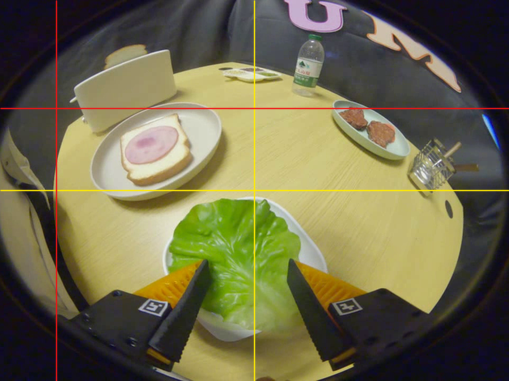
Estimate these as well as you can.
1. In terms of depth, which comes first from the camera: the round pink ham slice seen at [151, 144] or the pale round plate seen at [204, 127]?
The round pink ham slice
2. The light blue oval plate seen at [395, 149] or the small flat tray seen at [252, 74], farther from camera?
The small flat tray
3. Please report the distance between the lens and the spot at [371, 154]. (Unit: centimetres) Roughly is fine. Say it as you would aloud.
Twenty-eight centimetres
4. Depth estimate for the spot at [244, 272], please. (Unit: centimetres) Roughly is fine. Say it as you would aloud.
Thirteen centimetres
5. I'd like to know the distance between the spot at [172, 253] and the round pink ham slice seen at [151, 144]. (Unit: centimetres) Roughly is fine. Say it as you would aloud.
Seventeen centimetres
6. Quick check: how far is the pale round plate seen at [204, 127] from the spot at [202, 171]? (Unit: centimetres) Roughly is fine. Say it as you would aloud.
Nine centimetres
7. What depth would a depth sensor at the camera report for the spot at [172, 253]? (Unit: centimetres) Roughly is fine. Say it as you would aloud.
Fourteen centimetres
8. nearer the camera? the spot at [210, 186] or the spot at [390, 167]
The spot at [210, 186]
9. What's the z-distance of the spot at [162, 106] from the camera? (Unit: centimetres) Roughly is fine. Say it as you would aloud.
Twenty-five centimetres
